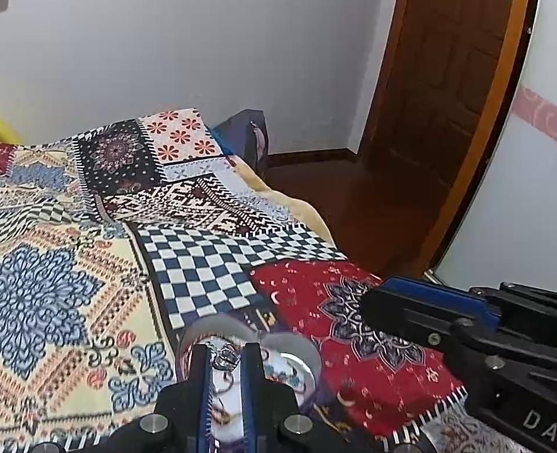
Q1. distance camera the spot at pixel (116, 40)
Measure in centimeters. Tell me briefly.
A1. 108.1 cm from the camera.

Q2. camera to the spot at pixel (355, 419) distance pls
Measure in centimeters. Tell me briefly.
A2. 22.2 cm or so.

Q3. What's the depth of the spot at pixel (224, 325) in this frame? Measure in centimeters. Tell me briefly.
A3. The spot at pixel (224, 325) sits about 24.2 cm away.

Q4. Is the spot at pixel (155, 313) nearer to the point the photo was taken from than the spot at pixel (378, 226)? Reply YES or NO.
A4. YES

Q5. What's the z-distance of the spot at pixel (390, 30) from the camera? Measure in centimeters. Tell me briefly.
A5. It's about 177.0 cm away.

Q6. Using depth, how far is the spot at pixel (155, 313) from the spot at pixel (355, 419)? Measure in centimeters. Tell me briefly.
A6. Just about 17.7 cm.

Q7. Tell me the distance between the spot at pixel (378, 226) and the spot at pixel (224, 325). Measure in centimeters. Tell me briefly.
A7. Around 158.7 cm.

